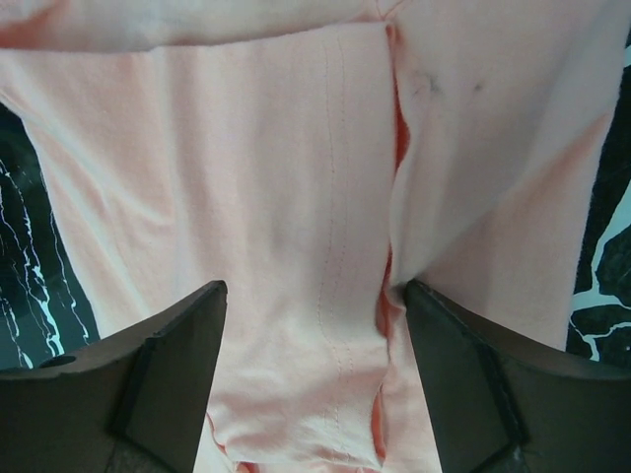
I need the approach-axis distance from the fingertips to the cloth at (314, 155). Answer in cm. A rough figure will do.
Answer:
3 cm.
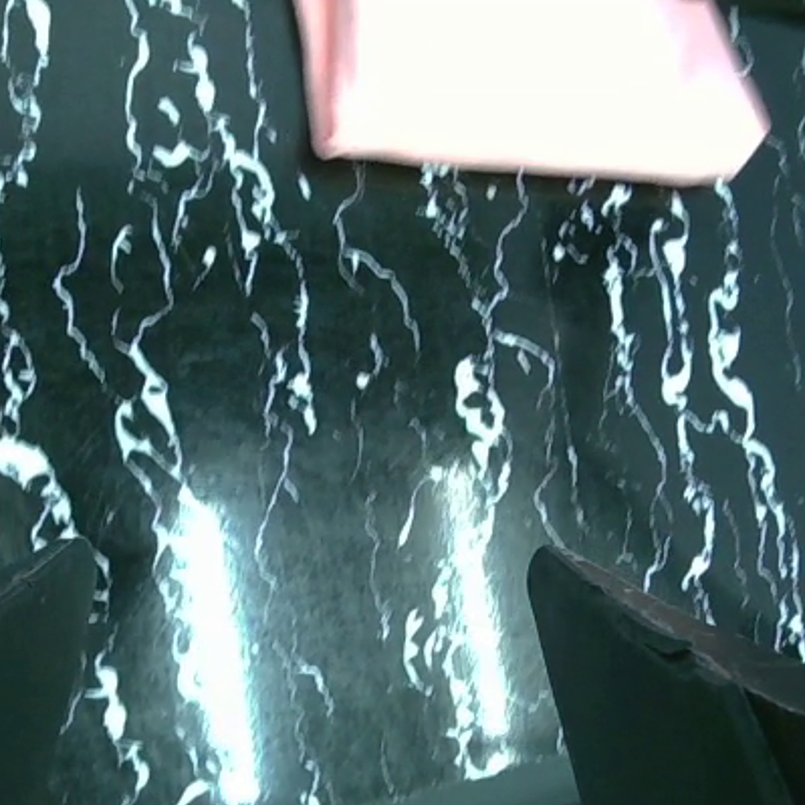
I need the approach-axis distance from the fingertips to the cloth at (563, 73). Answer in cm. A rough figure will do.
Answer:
31 cm.
